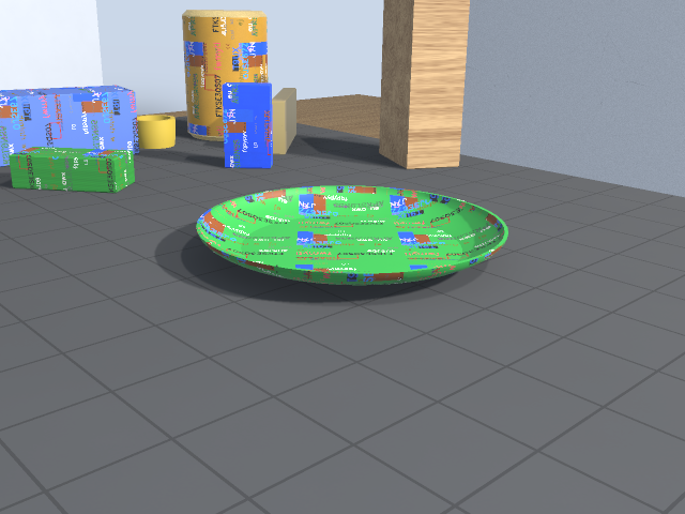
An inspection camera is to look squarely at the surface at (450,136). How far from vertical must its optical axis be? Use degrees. 90°.
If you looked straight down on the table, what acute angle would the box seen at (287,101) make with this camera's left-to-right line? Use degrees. 88°.
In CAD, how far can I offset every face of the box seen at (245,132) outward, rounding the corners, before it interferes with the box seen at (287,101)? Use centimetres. 3.9 cm.
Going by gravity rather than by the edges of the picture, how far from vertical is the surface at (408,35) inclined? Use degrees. 0°.
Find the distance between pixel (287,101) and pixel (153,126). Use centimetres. 11.3 cm.
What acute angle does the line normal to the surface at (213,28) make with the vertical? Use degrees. 90°.
